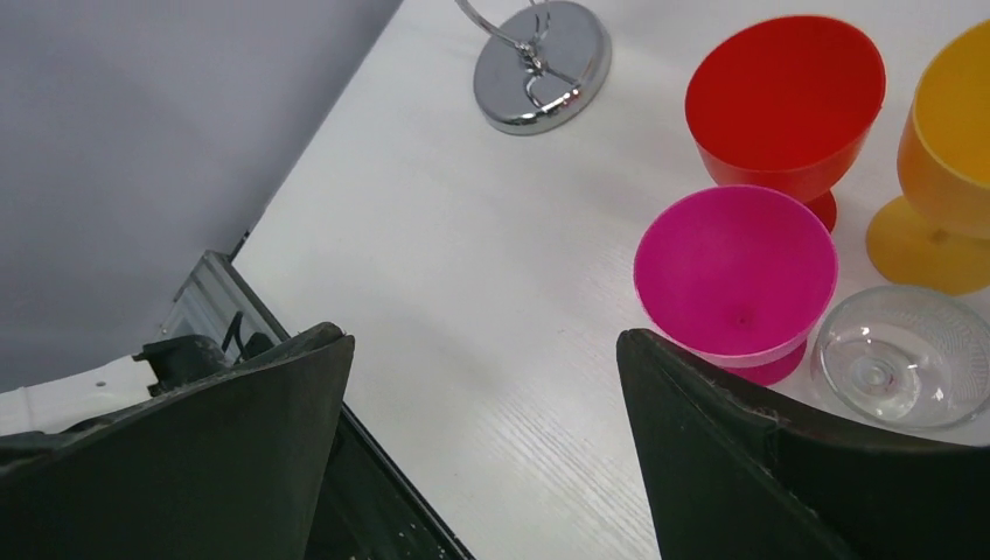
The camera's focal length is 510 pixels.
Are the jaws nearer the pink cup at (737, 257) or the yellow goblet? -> That's the pink cup.
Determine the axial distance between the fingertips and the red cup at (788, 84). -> Approximately 17.1 cm.
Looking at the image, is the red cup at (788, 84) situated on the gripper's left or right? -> Right, as far as I can tell.
